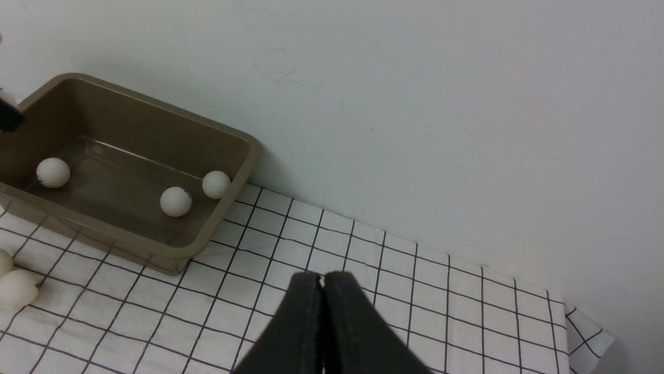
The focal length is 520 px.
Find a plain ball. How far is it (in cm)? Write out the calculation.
Pixel: (176, 198)
Edges: (164, 191), (186, 212)
Size in pixels = sqrt((186 - 164)**2 + (212 - 191)**2) = 30 px
True size ~ 4.0 cm
Depth = focal length * true size / size in pixels = 520 * 4.0 / 30 = 69.3 cm
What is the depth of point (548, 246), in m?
0.699
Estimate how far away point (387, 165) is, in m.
0.693
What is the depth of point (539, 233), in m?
0.688
